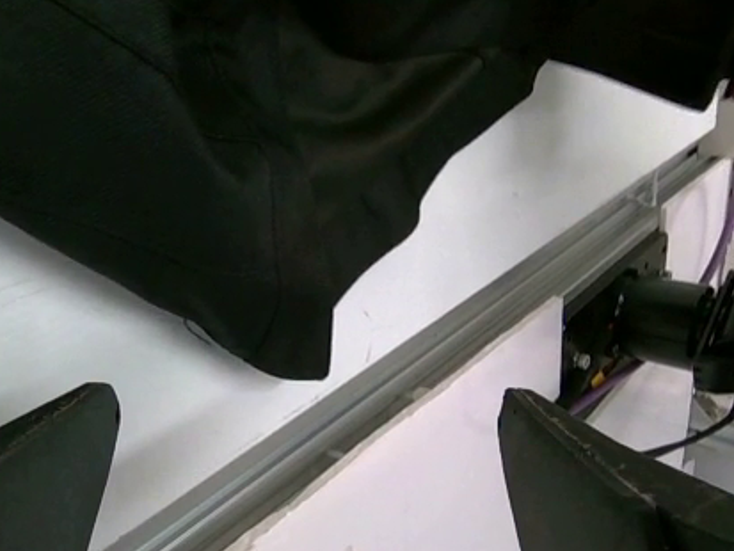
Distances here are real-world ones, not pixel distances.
1. The point at <295, 15> is how far from the point at <630, 365>?
0.432 m
2. The point at <406, 470> is how far from the point at <475, 459>?
0.072 m
3. The point at <585, 354> is how far from the point at <656, 544>?
0.439 m
4. What's the depth of the point at <475, 459> in this frame?
0.398 m
